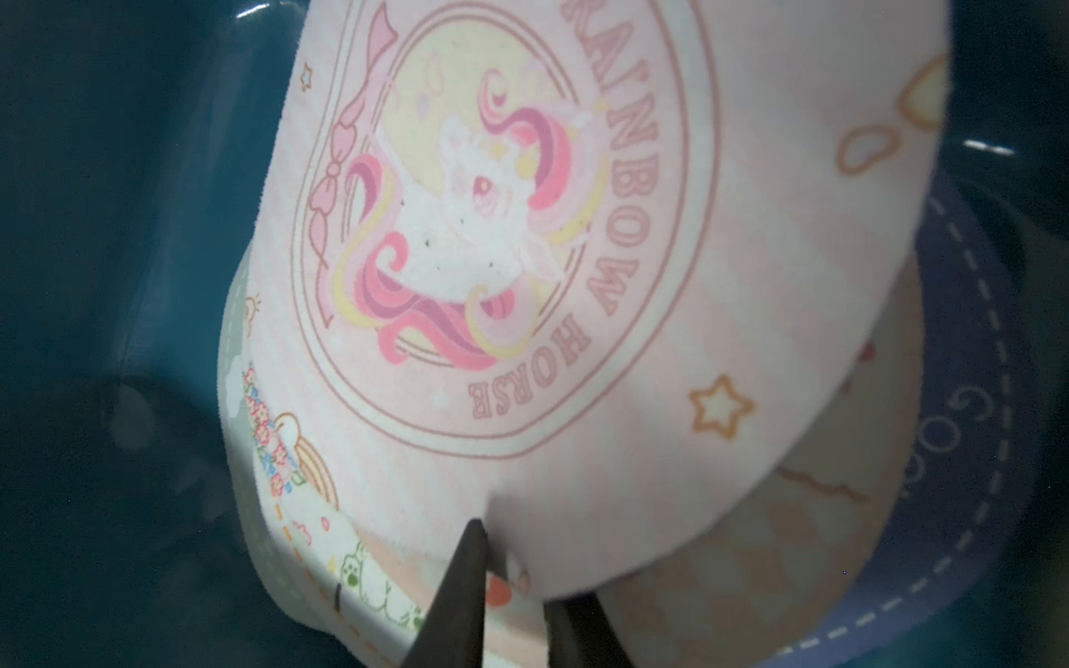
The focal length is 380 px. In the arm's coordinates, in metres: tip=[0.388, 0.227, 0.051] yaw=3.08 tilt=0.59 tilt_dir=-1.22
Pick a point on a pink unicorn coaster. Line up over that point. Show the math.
Pink unicorn coaster: pixel (521, 231)
Spot straight below the gripper: (520, 543)
Gap right in the image ~ 0.004 m
Gap up in the image ~ 0.070 m
Image right, in the arm's axes = (cos(yaw), sin(yaw)) = (cos(3.08), sin(3.08)) = (-0.998, 0.062)
Image up, in the arm's axes = (-sin(yaw), cos(yaw)) = (-0.062, -0.998)
Move = gap right * image right + gap up * image up = 0.004 * (-0.998, 0.062) + 0.070 * (-0.062, -0.998) = (-0.008, -0.070) m
Target = tip + move = (0.388, 0.227) + (-0.008, -0.070) = (0.380, 0.157) m
Distance to move = sqrt((-0.008)**2 + (-0.070)**2) = 0.070 m
Lined up to begin with (within 0.02 m)? 0.070 >= 0.02, so no
